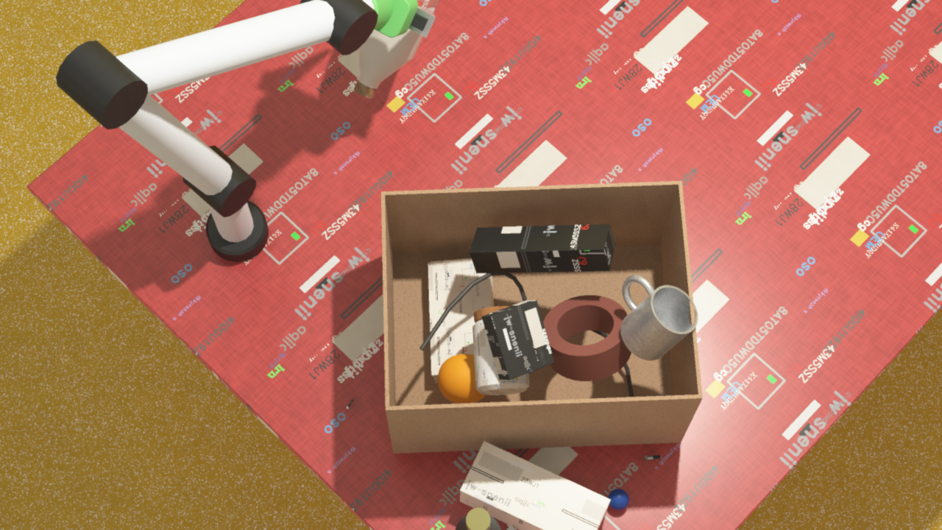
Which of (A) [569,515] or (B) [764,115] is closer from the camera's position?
(A) [569,515]

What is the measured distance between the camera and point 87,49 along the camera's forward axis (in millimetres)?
1702

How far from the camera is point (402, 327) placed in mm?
2254

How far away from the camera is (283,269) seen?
2289mm

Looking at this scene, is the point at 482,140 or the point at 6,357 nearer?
the point at 482,140

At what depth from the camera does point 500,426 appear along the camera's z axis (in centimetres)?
208.0

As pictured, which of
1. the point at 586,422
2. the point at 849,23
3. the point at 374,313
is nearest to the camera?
the point at 586,422

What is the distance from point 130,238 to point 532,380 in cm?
62.2

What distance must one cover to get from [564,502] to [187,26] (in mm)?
1655

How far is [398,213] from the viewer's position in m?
2.151

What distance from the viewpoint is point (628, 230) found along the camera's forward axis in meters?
2.241

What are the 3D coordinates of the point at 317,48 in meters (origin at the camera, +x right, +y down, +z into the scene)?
(-0.235, -0.332, 2.419)

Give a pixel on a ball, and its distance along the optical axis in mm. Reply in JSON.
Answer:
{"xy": [618, 499], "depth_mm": 2139}

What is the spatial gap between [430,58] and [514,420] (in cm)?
64.0

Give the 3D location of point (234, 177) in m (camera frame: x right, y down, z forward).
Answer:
(-0.314, -0.116, 2.097)

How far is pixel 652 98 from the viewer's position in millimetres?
2388

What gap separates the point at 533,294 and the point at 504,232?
183 millimetres

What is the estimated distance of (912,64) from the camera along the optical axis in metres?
2.409
